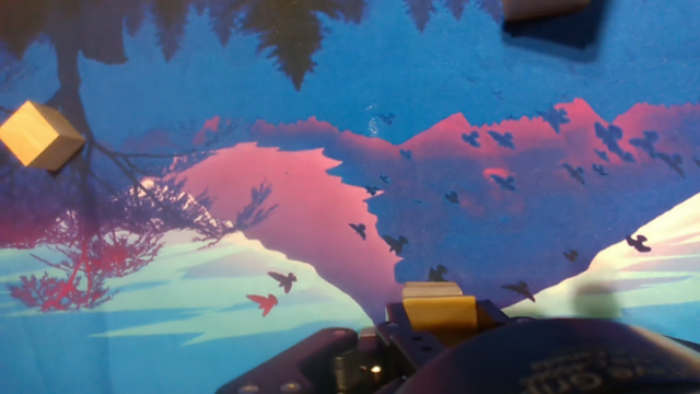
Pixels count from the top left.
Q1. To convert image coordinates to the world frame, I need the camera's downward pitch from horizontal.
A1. roughly 85 deg

